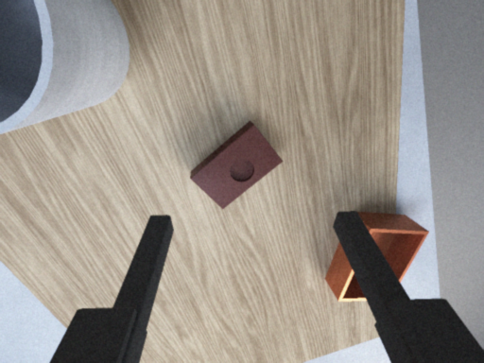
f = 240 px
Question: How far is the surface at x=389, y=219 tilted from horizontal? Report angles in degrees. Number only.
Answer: 90

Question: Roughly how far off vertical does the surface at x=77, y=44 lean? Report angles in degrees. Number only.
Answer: 0

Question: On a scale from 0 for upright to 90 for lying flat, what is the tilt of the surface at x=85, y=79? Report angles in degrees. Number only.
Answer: 0

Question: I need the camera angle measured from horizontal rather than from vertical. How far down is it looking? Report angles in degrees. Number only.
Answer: 64

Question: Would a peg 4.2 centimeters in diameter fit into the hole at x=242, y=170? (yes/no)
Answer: No.

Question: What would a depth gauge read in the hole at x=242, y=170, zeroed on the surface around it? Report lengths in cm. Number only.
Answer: 0.4

